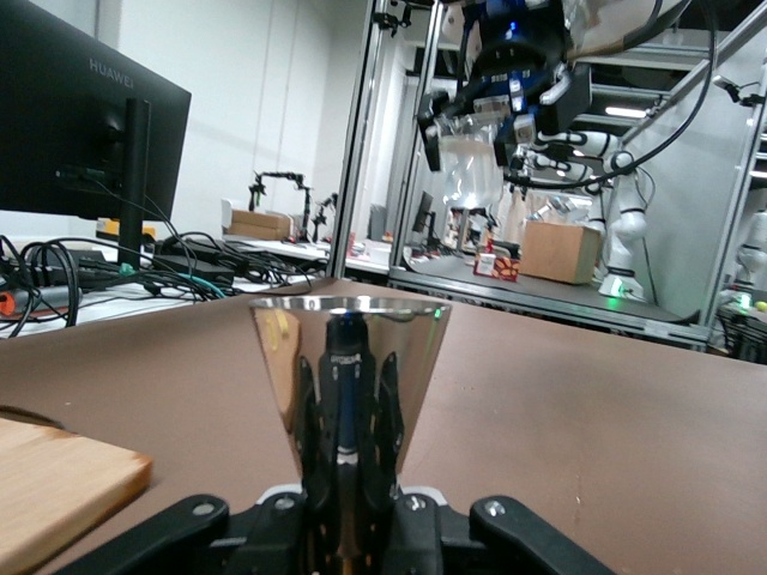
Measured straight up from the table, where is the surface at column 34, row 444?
Its height is 1.7 centimetres.
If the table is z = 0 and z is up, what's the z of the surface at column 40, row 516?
It's 1.6 centimetres up.
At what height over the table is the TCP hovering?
The drop is 9.6 centimetres.
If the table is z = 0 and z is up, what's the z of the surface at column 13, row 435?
Its height is 1.7 centimetres.
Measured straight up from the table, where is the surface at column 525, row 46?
Its height is 36.3 centimetres.
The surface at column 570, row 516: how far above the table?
It's 0.0 centimetres up.
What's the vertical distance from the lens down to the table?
It's 18.3 centimetres up.
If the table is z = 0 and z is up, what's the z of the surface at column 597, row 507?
It's 0.0 centimetres up.
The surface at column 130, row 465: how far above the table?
Its height is 1.6 centimetres.
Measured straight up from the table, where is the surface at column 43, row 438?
It's 1.8 centimetres up.
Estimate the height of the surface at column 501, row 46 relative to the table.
Its height is 36.1 centimetres.
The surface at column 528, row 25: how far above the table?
It's 38.1 centimetres up.
